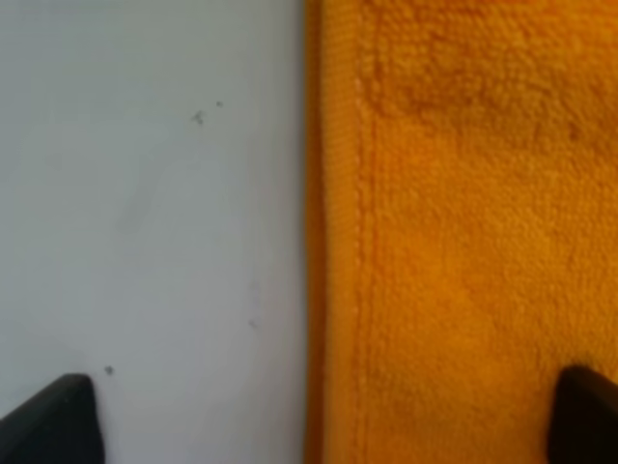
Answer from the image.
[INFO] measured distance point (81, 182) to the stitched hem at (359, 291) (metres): 0.05
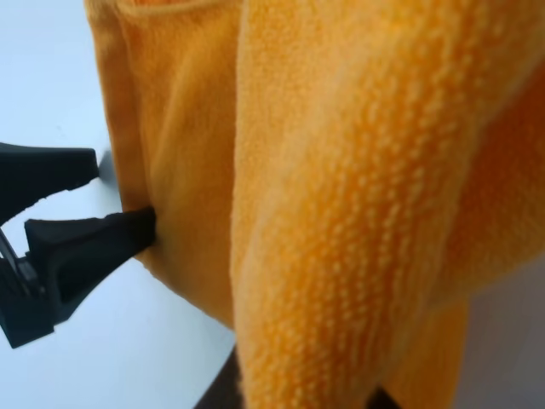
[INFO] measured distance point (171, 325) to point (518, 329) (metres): 0.19
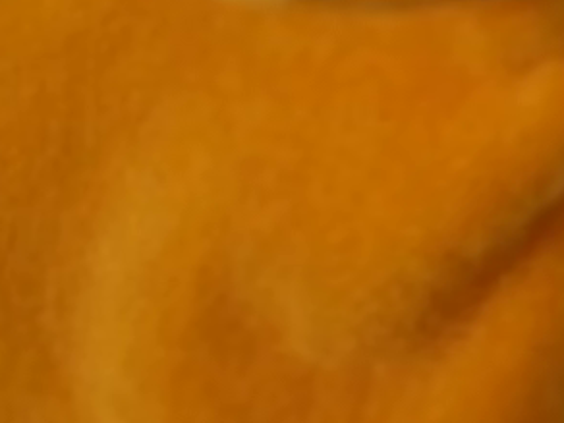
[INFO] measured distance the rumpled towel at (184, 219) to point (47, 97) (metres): 0.03
